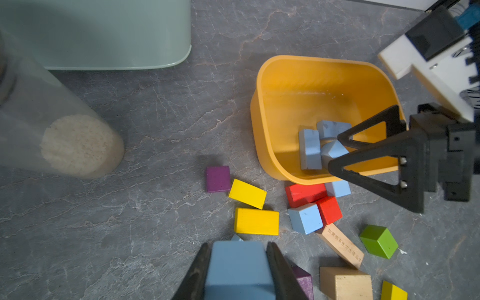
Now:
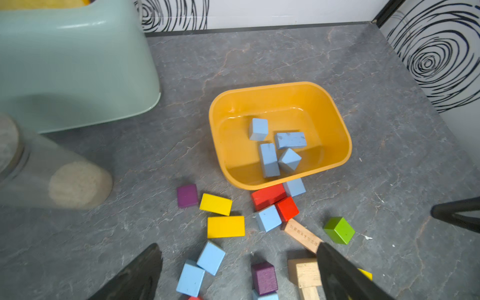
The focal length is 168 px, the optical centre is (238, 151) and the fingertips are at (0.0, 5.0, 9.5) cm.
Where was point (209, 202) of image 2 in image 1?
[240, 190]
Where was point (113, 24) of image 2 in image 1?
out of view
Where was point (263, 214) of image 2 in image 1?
[303, 214]
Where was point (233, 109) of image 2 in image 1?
[279, 81]
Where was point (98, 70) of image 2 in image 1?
out of view
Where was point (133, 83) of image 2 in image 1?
[166, 20]
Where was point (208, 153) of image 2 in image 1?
[240, 131]
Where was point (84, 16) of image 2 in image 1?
out of view
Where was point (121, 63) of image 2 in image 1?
out of view
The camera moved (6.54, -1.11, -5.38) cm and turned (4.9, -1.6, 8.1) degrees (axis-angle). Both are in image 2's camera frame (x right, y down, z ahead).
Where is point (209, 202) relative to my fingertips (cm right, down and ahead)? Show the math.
In image 1: (240, 190)
Lens distortion: small
Corrected for the turn = (240, 190) rotated by (-4.9, 1.6, -8.1) degrees = (251, 204)
Parallax in x = 251 − 209 = 42 px
Pixels from centre = 251 − 238 = 13 px
Depth = (focal length × move right − pixels from centre × move ahead) ÷ parallax = (168 × 6.54 − 13 × (-5.38)) ÷ 42 = (1098.72 − (-69.94)) ÷ 42 = 1168.66 ÷ 42 = 27.8 cm
Right of the camera ≈ -4.8 cm
Down from the camera ≈ 7.9 cm
From the fingertips = (right, down, depth) − fingertips = (-4.8, 7.9, 27.8) − (0.0, 5.0, 9.5) = (-4.8, 2.9, 18.3) cm
Between the fingers? no
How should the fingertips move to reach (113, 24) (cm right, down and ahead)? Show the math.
In image 1: out of view, so can't triangulate
Depth ≈ 18.0 cm
Right of the camera ≈ -13.5 cm
Down from the camera ≈ -12.7 cm
From the fingertips = (right, down, depth) − fingertips = (-13.5, -12.7, 18.0) − (0.0, 5.0, 9.5) = (-13.5, -17.7, 8.5) cm
Between the fingers? no
